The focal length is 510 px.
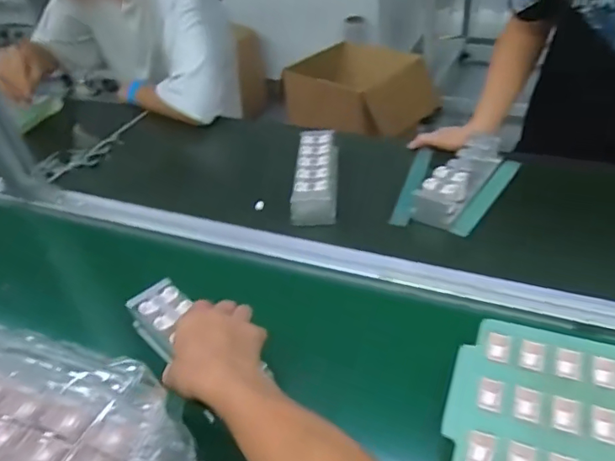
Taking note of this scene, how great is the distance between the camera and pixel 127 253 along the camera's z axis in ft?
4.009

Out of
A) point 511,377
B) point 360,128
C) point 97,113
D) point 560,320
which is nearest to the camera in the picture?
point 511,377

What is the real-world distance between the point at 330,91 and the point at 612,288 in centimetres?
141.4

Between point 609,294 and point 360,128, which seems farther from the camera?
point 360,128

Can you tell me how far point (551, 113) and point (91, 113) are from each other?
913mm

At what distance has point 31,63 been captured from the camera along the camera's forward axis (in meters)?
1.013

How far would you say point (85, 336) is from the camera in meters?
1.346

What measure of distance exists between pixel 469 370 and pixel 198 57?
0.763 metres

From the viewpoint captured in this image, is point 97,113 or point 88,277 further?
point 88,277

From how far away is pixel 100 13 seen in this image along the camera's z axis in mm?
1116

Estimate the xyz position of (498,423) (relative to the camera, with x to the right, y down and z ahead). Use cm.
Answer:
(16.8, 17.0, 43.9)

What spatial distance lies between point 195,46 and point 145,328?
590mm

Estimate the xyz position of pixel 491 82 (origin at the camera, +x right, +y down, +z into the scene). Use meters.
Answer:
(0.308, -0.246, 0.834)

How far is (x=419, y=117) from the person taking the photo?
224.3cm

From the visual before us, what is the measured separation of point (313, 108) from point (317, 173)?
1.280 m

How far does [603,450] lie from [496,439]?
0.085m

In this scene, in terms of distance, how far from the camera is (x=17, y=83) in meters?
0.969

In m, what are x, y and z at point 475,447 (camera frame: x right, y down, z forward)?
(0.143, 0.184, 0.426)

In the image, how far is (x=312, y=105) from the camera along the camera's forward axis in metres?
1.959

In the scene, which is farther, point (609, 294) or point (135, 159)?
point (135, 159)

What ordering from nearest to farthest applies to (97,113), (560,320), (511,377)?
(511,377)
(560,320)
(97,113)

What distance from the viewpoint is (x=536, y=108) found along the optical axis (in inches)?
36.87

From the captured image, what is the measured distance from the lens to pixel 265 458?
34.1cm
